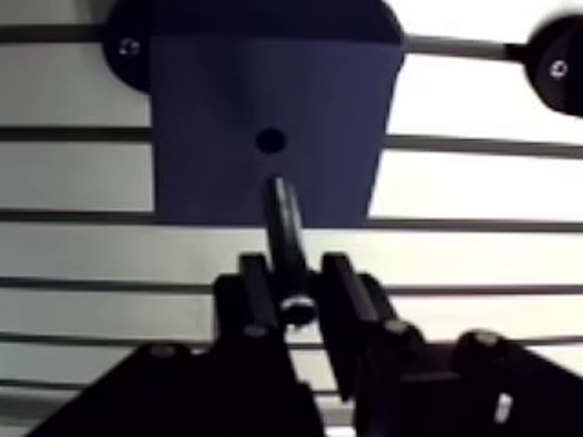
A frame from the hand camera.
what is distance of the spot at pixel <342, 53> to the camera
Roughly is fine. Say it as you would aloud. Twenty centimetres
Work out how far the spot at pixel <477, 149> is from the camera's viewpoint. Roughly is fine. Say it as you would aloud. Thirty-two centimetres
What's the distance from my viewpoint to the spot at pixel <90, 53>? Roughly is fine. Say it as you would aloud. Twenty-seven centimetres
